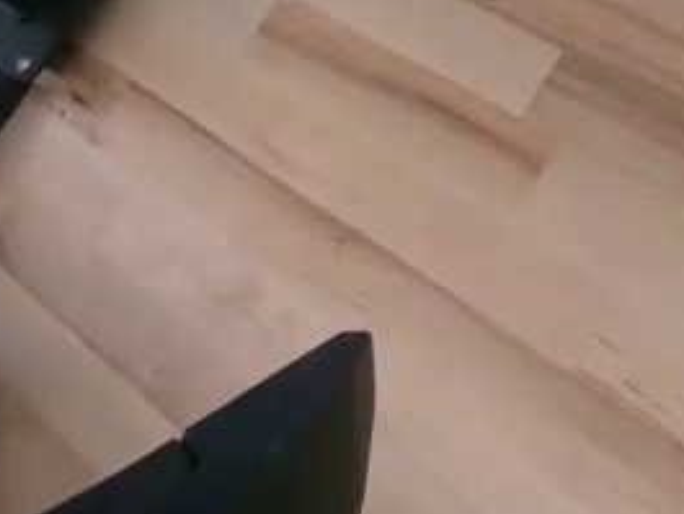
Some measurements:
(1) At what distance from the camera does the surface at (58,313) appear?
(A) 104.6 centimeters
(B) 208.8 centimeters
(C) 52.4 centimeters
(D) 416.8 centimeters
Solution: C
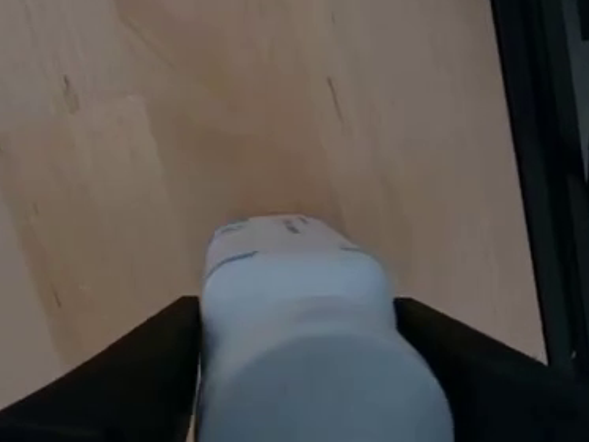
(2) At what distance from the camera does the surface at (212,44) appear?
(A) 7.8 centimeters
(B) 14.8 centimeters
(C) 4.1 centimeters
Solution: B
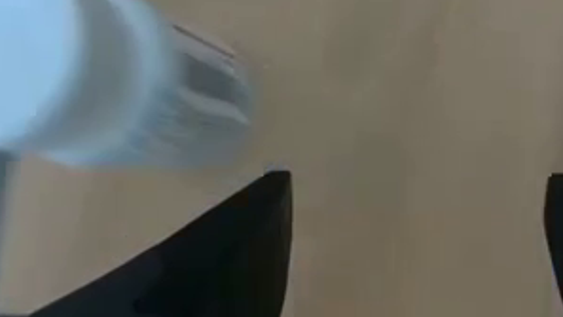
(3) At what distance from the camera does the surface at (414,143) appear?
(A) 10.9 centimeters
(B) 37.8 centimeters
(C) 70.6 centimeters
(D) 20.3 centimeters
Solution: D
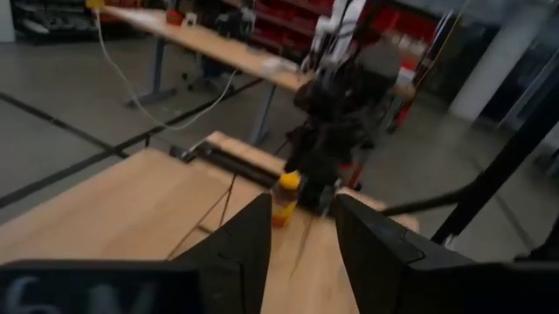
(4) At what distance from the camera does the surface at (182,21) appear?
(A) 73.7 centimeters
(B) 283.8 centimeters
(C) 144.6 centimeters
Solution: B
